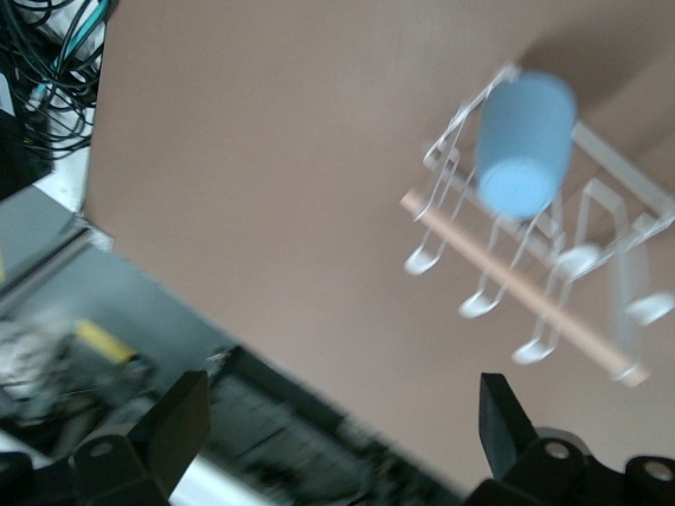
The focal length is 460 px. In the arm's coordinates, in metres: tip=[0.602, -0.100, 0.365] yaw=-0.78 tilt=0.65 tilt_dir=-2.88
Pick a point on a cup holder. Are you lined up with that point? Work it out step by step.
Cup holder: pixel (545, 248)
Going straight down, the gripper lands at: (488, 98)
Error right in the image ≈ 0.082 m
Error up in the image ≈ -0.196 m
Image right, in the arm's axes = (cos(yaw), sin(yaw)) = (cos(-0.78), sin(-0.78)) = (0.711, -0.703)
Image up, in the arm's axes = (-sin(yaw), cos(yaw)) = (0.703, 0.711)
Move = error right × image right + error up × image up = 0.082 × (0.711, -0.703) + (-0.196) × (0.703, 0.711) = (-0.079, -0.197) m
New position = tip + move = (0.602, -0.100) + (-0.079, -0.197) = (0.523, -0.297) m
Distance to move = √((-0.079)² + (-0.197)²) = 0.212 m
Lined up (within 0.02 m)? 0.212 ≥ 0.02, so no
